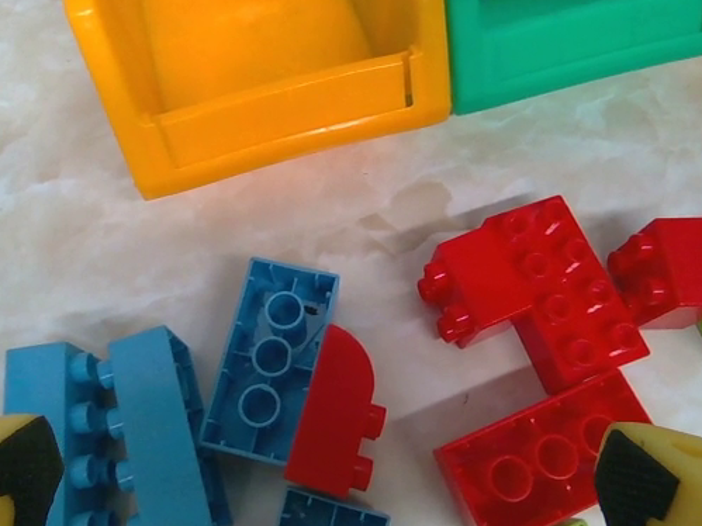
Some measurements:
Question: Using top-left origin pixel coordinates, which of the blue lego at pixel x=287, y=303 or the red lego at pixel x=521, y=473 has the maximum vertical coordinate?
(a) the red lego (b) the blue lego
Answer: a

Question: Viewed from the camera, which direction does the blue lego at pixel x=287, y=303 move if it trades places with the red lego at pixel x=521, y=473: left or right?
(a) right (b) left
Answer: a

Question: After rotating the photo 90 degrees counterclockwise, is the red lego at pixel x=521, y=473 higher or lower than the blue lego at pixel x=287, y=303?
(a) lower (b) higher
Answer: b

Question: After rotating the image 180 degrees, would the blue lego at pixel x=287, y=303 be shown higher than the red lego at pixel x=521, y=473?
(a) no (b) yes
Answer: a

